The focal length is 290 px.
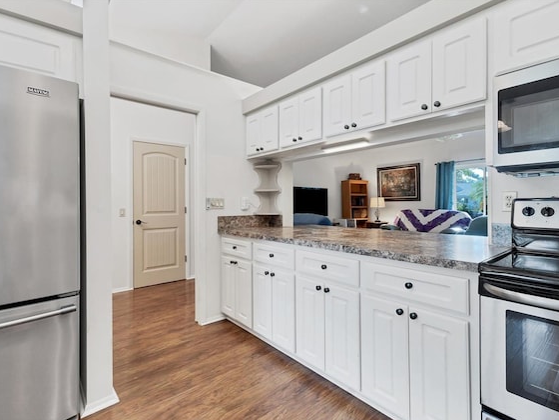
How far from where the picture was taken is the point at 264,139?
299 cm

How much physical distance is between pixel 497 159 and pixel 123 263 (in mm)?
4398

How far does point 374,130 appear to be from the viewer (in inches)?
80.9

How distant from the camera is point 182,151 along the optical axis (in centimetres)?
472

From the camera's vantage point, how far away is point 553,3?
4.24 feet

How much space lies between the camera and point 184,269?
4.77 meters

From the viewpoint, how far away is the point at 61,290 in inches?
61.7

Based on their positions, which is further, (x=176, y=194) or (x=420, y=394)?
(x=176, y=194)

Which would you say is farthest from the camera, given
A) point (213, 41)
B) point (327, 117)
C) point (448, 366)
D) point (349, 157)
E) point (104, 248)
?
point (349, 157)

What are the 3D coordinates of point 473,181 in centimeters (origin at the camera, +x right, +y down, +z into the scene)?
(422, -62, 622)

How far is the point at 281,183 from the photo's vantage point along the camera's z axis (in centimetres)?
336

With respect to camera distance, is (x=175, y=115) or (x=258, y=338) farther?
(x=175, y=115)

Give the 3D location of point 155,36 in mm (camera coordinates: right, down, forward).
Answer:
(-1425, -1994, 3440)

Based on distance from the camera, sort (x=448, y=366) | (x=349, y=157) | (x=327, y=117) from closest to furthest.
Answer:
(x=448, y=366), (x=327, y=117), (x=349, y=157)

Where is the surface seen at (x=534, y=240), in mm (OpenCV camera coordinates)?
(1260, 150, 1402)

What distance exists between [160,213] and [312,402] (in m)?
3.61

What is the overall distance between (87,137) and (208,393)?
1.69 m

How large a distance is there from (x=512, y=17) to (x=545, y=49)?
237 millimetres

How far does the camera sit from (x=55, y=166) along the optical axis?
5.03 ft

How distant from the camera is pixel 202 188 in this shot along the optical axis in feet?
9.70

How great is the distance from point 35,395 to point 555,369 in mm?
2252

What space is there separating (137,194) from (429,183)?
237 inches
